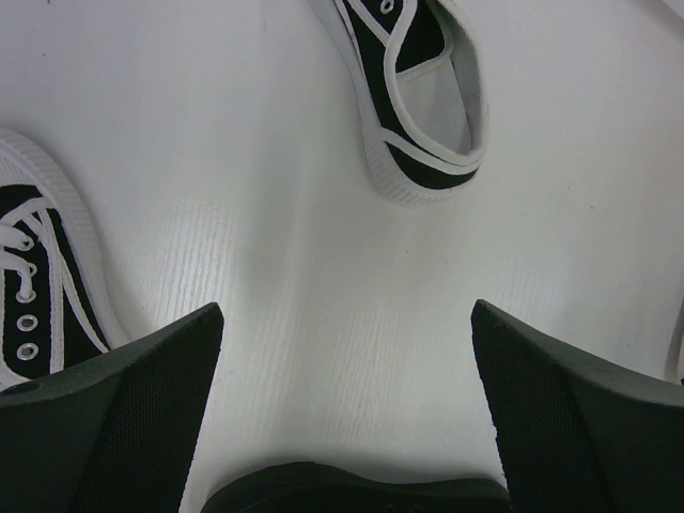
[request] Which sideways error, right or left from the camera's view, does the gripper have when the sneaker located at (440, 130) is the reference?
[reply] left
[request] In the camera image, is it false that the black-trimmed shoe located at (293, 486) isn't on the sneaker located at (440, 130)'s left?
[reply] yes
